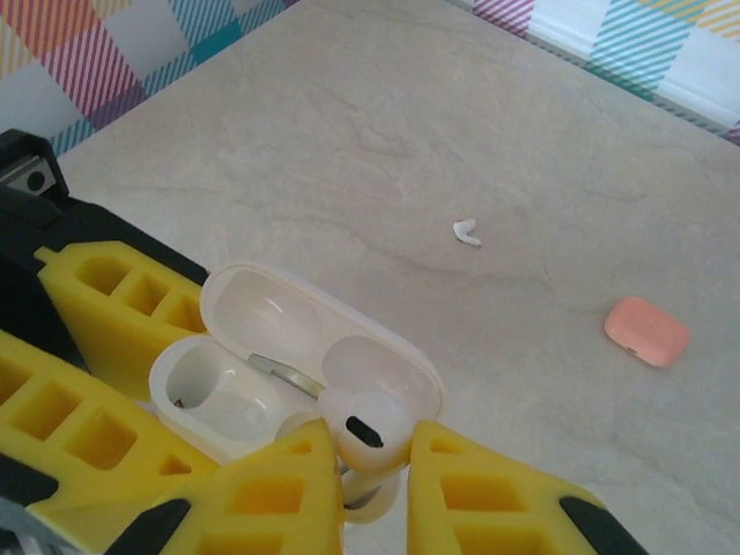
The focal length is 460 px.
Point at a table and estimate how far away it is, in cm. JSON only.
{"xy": [348, 116], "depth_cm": 54.0}
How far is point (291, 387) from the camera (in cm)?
10.3
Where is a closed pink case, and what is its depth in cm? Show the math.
Location: (648, 331)
Opposite edges: (632, 353), (661, 309)
Apparent span = sqrt((661 - 632)**2 + (353 - 309)**2) = 53 px
Physical span ~ 4.6 cm
Depth = focal length * physical span / apparent span = 460 * 4.6 / 53 = 39.9 cm
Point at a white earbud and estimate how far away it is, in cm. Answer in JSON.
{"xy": [364, 429], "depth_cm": 8.4}
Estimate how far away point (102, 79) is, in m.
0.588
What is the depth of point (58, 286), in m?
0.103
